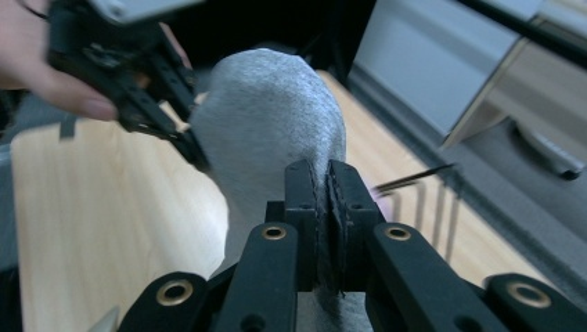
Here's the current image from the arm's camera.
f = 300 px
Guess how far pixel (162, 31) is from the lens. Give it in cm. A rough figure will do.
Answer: 21
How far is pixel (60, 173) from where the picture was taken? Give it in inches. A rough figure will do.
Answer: 17
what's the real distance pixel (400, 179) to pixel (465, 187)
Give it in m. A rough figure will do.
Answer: 1.05
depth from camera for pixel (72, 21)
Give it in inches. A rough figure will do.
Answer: 7
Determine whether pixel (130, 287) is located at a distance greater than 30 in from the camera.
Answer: No
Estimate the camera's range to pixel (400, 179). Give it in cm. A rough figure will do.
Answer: 52
